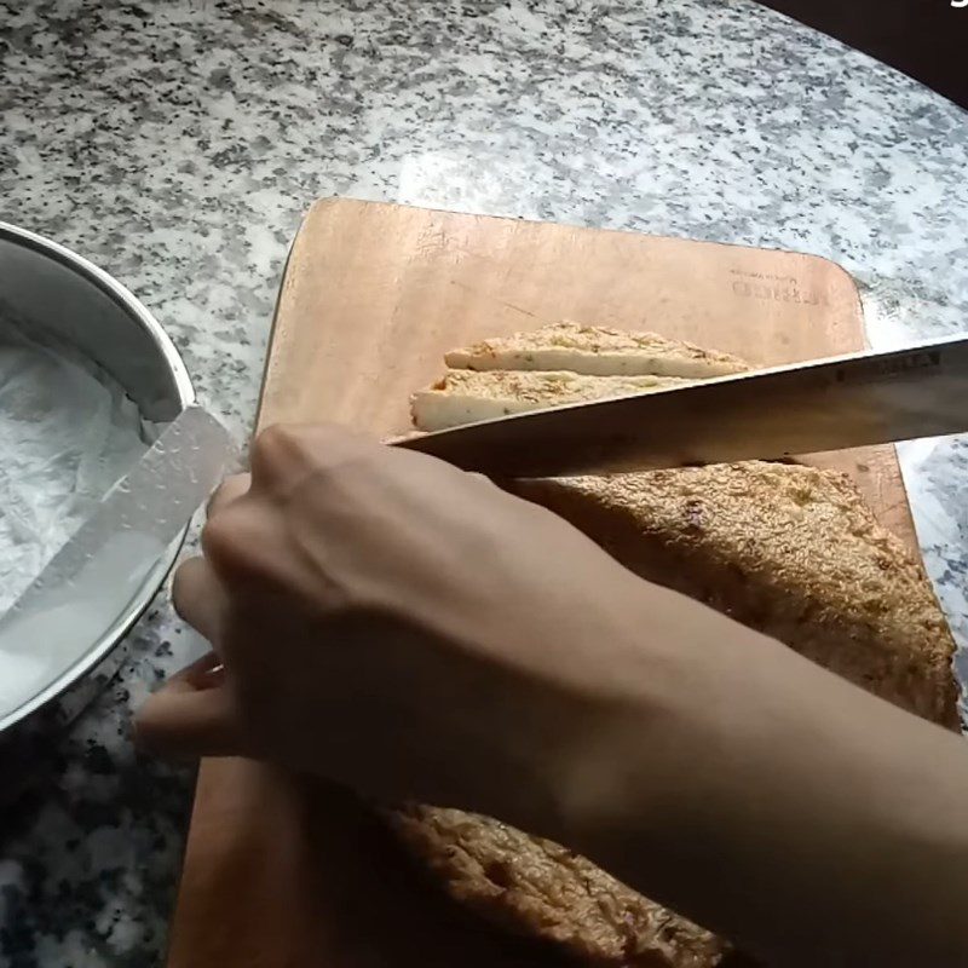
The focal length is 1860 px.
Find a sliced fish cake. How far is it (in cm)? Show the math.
Location: (594, 352)
Opposite edges: (451, 350), (747, 364)
Size in the image = sqrt((747 - 451)^2 + (364 - 350)^2) = 296 px
True size ≈ 10.5 cm
Depth = focal length * true size / size in the image = 1860 * 10.5 / 296 = 66.0 cm
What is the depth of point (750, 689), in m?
0.450
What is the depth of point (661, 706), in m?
0.446
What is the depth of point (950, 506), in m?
0.726
